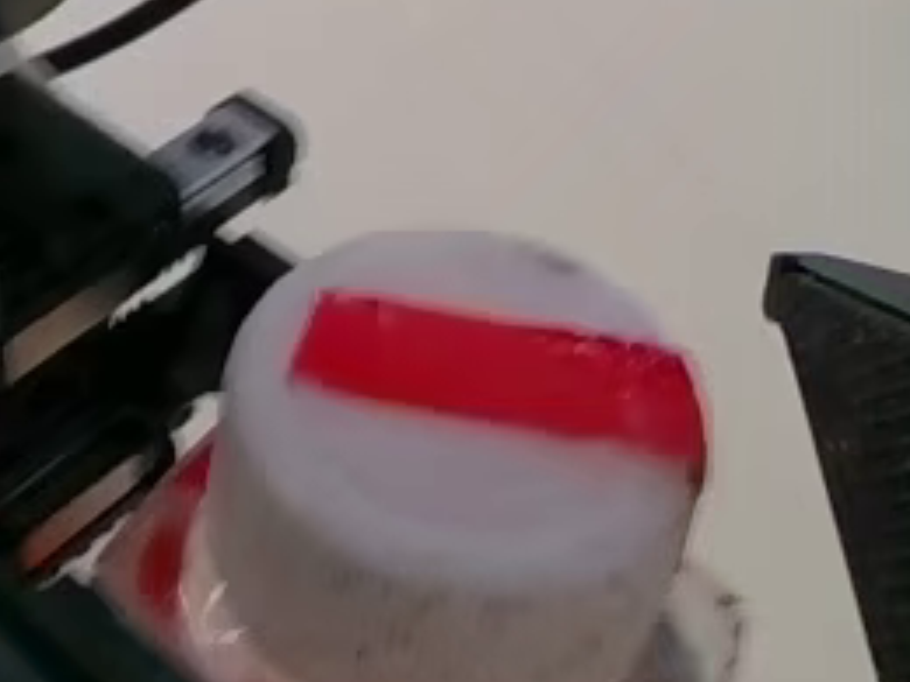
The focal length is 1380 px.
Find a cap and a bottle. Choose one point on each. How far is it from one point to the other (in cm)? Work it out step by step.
Cap: at (456, 463), depth ≈ 10.5 cm
Bottle: at (418, 543), depth ≈ 10.0 cm
Difference in the image plane ≈ 0.6 cm
Depth difference = 10.5 - 10.0 = 0.5 cm
Total distance = sqrt(difference in the image plane^2 + depth difference^2) = sqrt(0.6^2 + 0.5^2) = 0.8 cm
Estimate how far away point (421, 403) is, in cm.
10.8
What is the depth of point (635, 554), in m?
0.10
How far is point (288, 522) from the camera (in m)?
0.10
